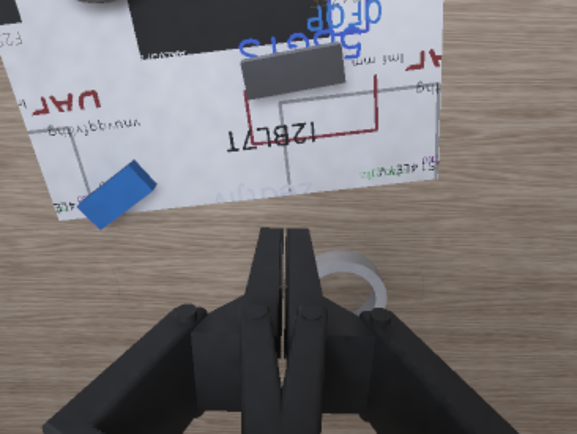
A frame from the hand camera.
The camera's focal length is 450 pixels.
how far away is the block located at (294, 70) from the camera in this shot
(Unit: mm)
381
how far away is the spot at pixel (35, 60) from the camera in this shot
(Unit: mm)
394
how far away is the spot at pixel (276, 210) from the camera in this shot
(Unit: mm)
467
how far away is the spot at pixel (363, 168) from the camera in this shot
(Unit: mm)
448
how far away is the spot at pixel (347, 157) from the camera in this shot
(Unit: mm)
443
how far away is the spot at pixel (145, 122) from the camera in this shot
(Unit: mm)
422
